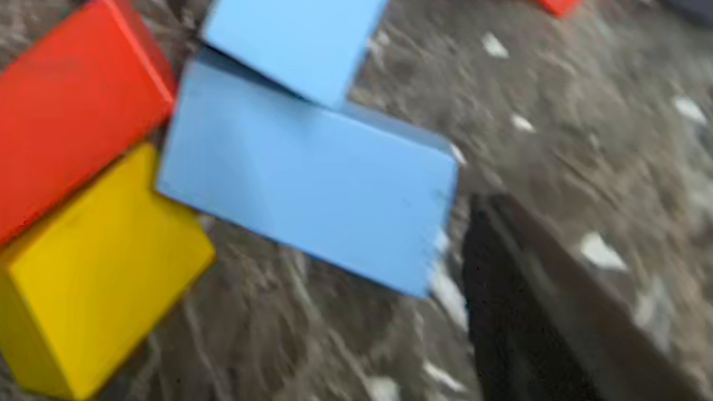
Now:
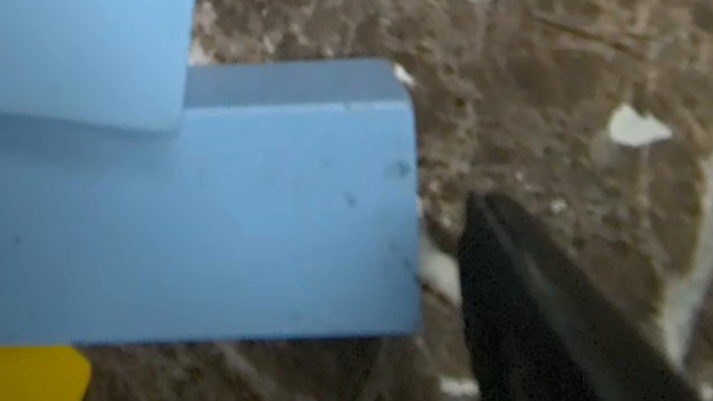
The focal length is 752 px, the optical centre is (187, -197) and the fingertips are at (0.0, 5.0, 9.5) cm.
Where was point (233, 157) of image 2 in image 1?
[344, 146]
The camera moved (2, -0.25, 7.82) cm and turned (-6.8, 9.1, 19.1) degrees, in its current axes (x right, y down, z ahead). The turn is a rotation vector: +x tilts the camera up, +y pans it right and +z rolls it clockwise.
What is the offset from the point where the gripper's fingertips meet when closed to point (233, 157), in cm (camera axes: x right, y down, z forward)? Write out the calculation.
In image 1: (344, 146)
Lens distortion: small
With the camera's turn undone = (344, 146) rotated by (6.8, -9.1, -19.1) degrees = (302, -9)
Parallax in y = -9 − 157 = -166 px
Pixels from centre = -9 − (-197) = 188 px
Depth = (focal length × move down − pixels from centre × move ahead) / parallax = (752 × (-0.25) − 188 × 7.82) / (-166) = (-188 − 1470.16) / (-166) = -1658.16 / (-166) = 10.0 cm
Right of the camera ≈ 0.6 cm
Down from the camera ≈ 4.4 cm
From the fingertips = (right, down, depth) − fingertips = (0.6, 4.4, 10.0) − (0.0, 5.0, 9.5) = (0.6, -0.6, 0.5) cm
If I closed now, would that point be between the fingertips? maybe
